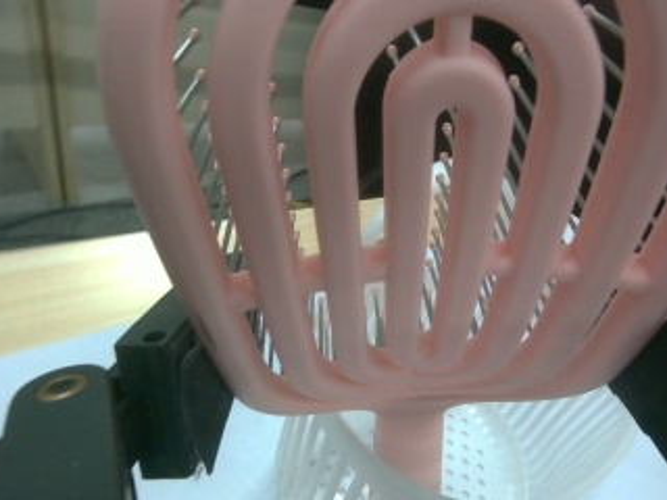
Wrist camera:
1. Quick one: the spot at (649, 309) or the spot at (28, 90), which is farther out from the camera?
The spot at (28, 90).
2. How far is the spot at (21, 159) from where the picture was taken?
1.44 metres.
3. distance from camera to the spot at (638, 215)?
0.06 metres.
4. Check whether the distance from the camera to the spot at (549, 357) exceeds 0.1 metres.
No.
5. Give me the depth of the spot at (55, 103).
1.15 metres.
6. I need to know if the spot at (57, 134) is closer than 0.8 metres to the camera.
No.
